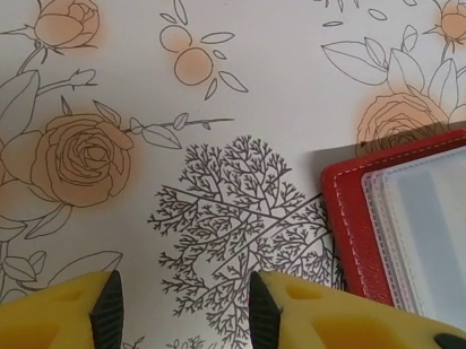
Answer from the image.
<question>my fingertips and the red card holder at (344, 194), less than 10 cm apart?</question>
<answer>yes</answer>
